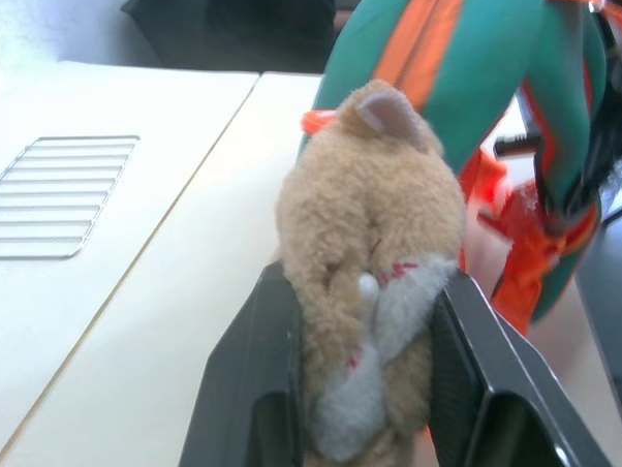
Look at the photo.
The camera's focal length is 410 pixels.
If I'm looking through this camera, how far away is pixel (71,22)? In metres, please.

0.780 metres.

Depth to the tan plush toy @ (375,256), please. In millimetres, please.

75 millimetres.

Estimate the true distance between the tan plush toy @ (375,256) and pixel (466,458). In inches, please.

1.4 inches.

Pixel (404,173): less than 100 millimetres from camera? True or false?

True.

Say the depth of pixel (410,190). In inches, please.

3.1 inches.

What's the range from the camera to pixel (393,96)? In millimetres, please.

82 millimetres.

